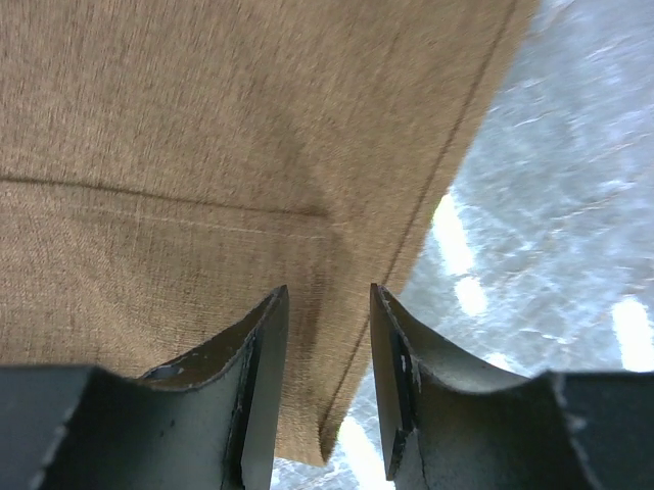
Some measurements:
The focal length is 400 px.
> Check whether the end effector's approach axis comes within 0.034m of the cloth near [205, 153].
no
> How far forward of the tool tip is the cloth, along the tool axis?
0.046m ahead.
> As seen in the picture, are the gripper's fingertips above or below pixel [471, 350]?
In the picture, the gripper's fingertips are above pixel [471, 350].
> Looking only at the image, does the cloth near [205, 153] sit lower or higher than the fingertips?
The cloth near [205, 153] is higher in the image.
